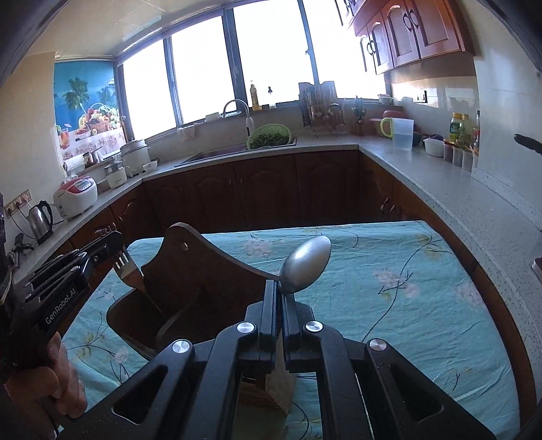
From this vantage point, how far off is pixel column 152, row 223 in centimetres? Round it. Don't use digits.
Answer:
one hundred thirty-five centimetres
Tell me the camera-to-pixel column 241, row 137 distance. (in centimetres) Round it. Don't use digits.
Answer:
one hundred fifty-three centimetres
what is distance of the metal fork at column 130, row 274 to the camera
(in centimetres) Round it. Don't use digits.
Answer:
fourteen centimetres
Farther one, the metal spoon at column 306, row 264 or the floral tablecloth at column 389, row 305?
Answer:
the floral tablecloth
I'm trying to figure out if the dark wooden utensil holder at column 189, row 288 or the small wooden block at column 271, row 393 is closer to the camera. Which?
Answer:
the small wooden block
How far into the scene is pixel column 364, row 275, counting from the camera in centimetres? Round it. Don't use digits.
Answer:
thirty centimetres
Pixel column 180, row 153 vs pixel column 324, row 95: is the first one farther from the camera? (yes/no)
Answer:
yes
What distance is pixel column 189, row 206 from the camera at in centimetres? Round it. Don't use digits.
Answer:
one hundred thirty centimetres
